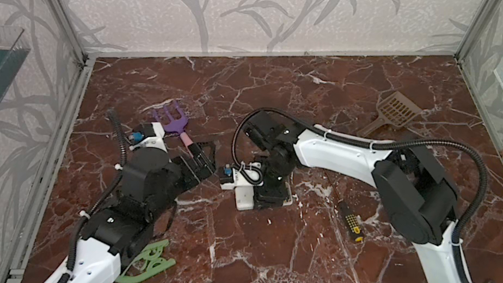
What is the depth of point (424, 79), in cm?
119.1
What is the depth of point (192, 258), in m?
0.861
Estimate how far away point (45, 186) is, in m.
0.994
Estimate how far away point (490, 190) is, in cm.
96.6
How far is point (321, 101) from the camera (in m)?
1.136
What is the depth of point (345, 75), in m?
1.207
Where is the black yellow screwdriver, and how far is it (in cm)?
(351, 221), 88.8 cm
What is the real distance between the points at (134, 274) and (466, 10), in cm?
112.0
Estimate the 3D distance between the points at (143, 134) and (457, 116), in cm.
85.7
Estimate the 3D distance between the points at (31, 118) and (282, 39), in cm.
73.8
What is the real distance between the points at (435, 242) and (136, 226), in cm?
42.5
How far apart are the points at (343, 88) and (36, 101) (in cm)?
84.7
